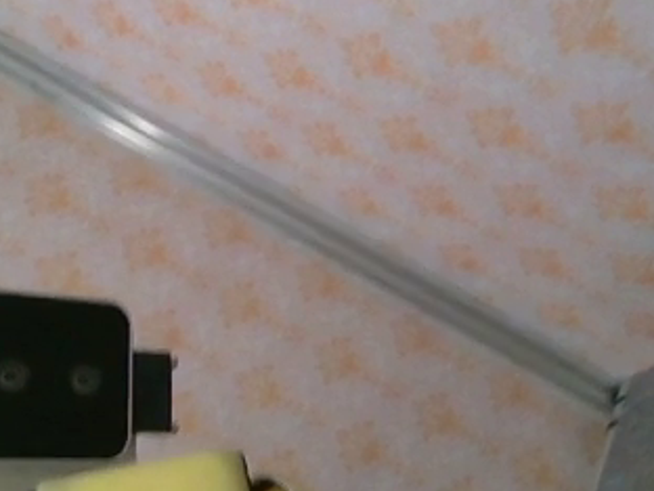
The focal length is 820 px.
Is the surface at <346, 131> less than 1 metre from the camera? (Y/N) Y
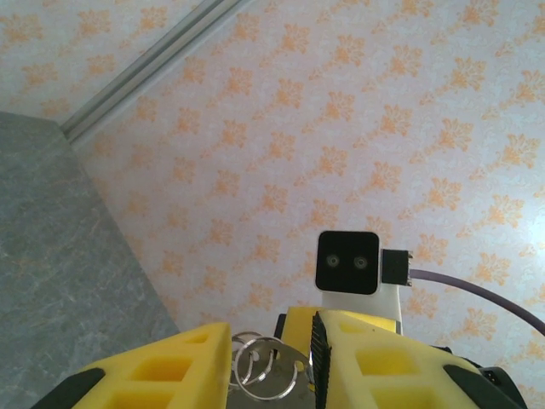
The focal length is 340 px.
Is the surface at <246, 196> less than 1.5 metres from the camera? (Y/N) Y
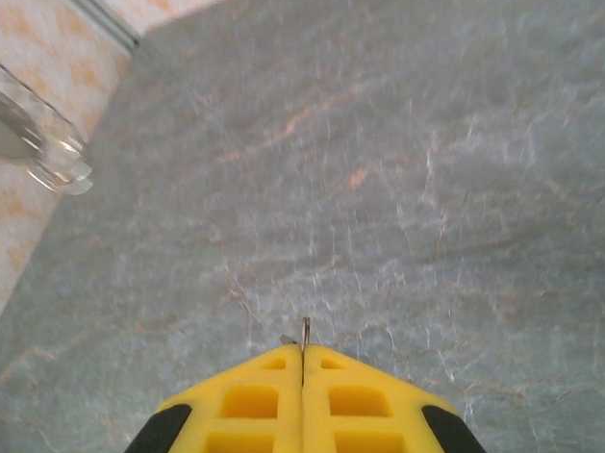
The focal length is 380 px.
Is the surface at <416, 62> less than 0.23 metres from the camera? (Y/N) N
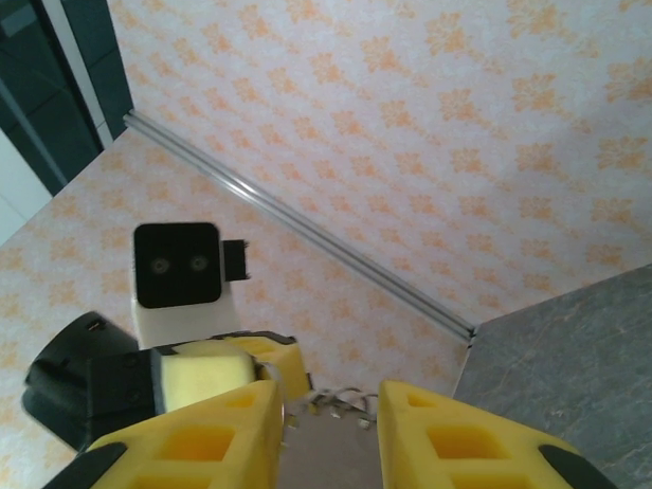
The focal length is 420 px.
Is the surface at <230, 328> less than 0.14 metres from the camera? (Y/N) N
